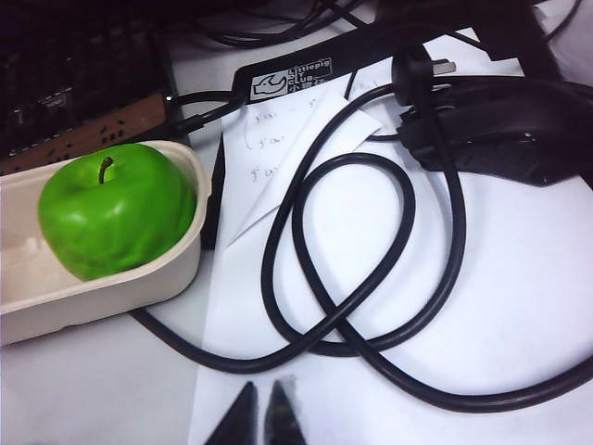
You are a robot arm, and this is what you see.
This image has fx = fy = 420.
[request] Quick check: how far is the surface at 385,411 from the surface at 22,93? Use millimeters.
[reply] 385 mm
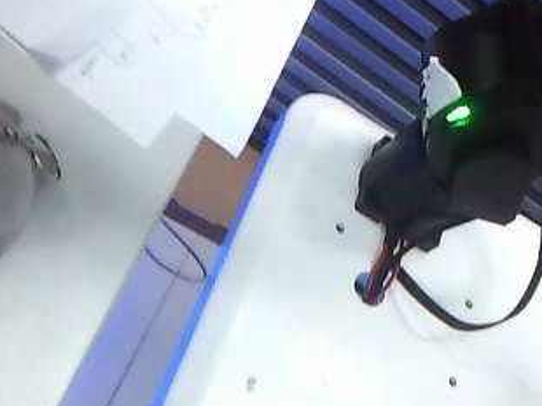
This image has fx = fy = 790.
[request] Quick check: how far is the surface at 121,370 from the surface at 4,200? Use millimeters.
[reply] 833 mm
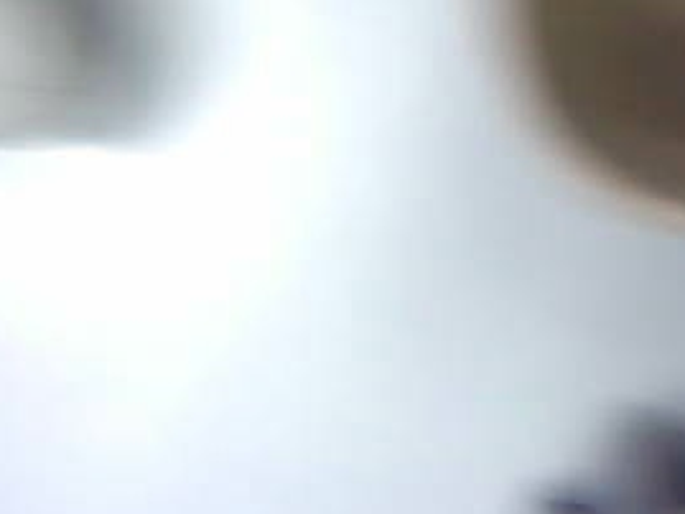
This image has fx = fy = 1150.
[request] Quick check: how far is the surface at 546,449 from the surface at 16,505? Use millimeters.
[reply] 155 mm
